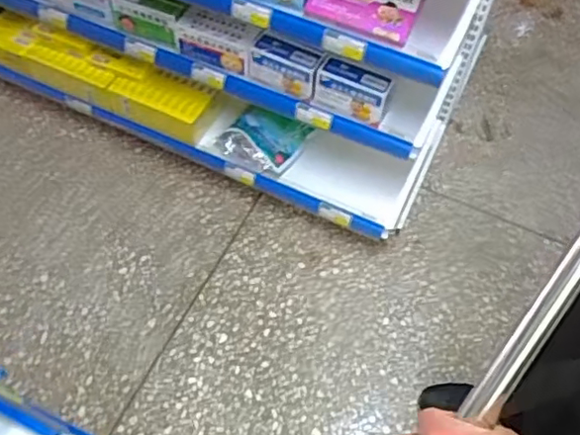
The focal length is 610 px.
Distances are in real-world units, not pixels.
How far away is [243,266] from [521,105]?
909mm

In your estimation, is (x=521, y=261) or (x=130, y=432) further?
(x=521, y=261)

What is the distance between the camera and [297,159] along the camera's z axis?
129.2 centimetres

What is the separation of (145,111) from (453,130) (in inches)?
30.89

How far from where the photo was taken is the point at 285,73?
3.604 ft

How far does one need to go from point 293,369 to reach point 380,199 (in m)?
0.383

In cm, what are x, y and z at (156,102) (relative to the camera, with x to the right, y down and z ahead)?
(-28.0, -24.4, 128.0)

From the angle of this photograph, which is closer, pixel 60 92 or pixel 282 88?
pixel 282 88

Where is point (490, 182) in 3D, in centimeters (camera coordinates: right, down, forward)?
(49.8, -8.8, 150.9)

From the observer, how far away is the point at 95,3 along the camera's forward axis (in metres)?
1.154

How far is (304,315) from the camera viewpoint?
1.282m

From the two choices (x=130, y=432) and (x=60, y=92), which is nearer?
(x=130, y=432)

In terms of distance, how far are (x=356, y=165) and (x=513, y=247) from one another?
421 mm

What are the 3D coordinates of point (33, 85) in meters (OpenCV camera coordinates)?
(-0.599, -0.309, 1.418)

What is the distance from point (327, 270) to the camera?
1.338 meters

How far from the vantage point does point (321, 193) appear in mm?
1272

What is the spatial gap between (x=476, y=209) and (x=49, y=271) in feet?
3.182

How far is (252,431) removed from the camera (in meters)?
1.167

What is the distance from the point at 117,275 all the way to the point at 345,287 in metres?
0.482

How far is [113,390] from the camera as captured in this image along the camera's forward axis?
119.3 centimetres

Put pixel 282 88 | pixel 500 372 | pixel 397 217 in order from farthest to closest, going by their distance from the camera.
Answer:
pixel 397 217
pixel 282 88
pixel 500 372

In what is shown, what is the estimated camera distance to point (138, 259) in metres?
1.325

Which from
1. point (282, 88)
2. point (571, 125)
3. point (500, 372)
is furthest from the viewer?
point (571, 125)
